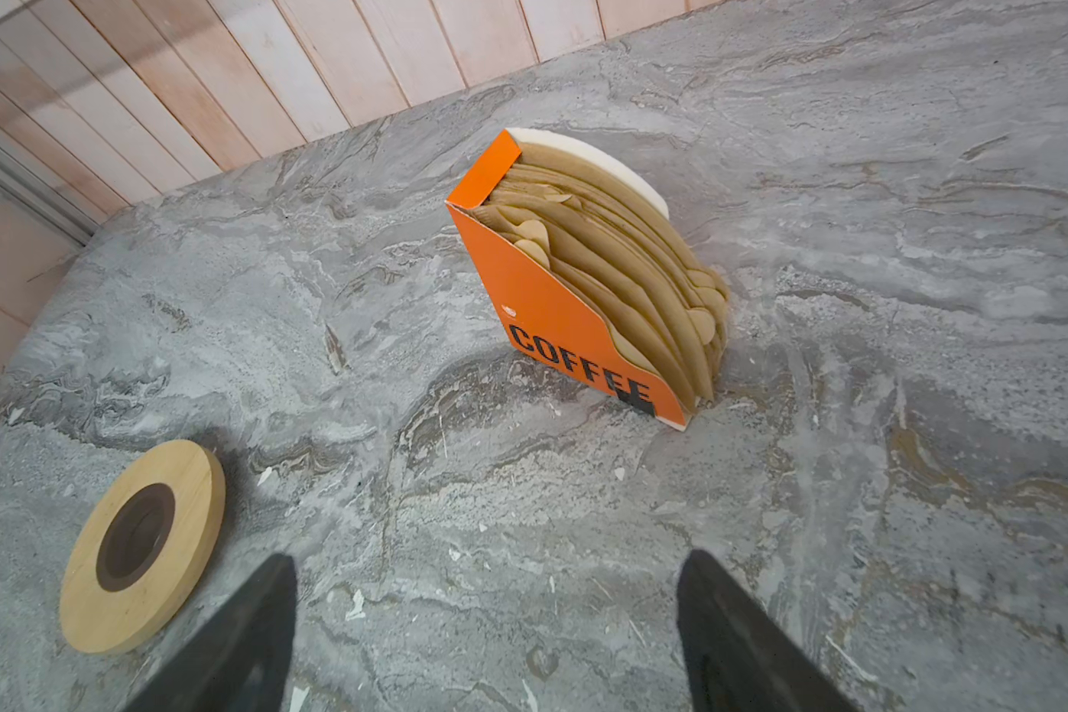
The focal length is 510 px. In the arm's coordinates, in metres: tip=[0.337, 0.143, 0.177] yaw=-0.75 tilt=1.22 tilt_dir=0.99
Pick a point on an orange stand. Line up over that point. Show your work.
Orange stand: pixel (550, 314)
Spot straight below the gripper: (648, 677)
Gap right in the picture ≈ -0.009 m
Gap up in the picture ≈ 0.133 m
Picture right, in the arm's axes = (cos(yaw), sin(yaw)) = (cos(-0.75), sin(-0.75)) = (0.732, -0.682)
Picture up, in the arm's axes = (-sin(yaw), cos(yaw)) = (0.682, 0.732)
Move = gap right × picture right + gap up × picture up = -0.009 × (0.732, -0.682) + 0.133 × (0.682, 0.732) = (0.084, 0.103) m
New position = tip + move = (0.337, 0.143) + (0.084, 0.103) = (0.421, 0.246) m
Distance to move = √(0.084² + 0.103²) = 0.133 m
Lined up before moving (within 0.02 m)? 0.133 ≥ 0.02, so no
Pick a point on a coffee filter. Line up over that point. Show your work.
Coffee filter: pixel (613, 259)
Spot straight below the gripper: (648, 677)
Gap right in the picture ≈ 0.028 m, ignoring height (the point only appears left of the landing spot because of the viewpoint)
Gap up in the picture ≈ 0.141 m
Picture right, in the arm's axes = (cos(yaw), sin(yaw)) = (cos(-0.75), sin(-0.75)) = (0.732, -0.682)
Picture up, in the arm's axes = (-sin(yaw), cos(yaw)) = (0.682, 0.732)
Move = gap right × picture right + gap up × picture up = 0.028 × (0.732, -0.682) + 0.141 × (0.682, 0.732) = (0.117, 0.084) m
New position = tip + move = (0.337, 0.143) + (0.117, 0.084) = (0.454, 0.227) m
Distance to move = √(0.117² + 0.084²) = 0.144 m
Lined up before moving (within 0.02 m)? 0.144 ≥ 0.02, so no
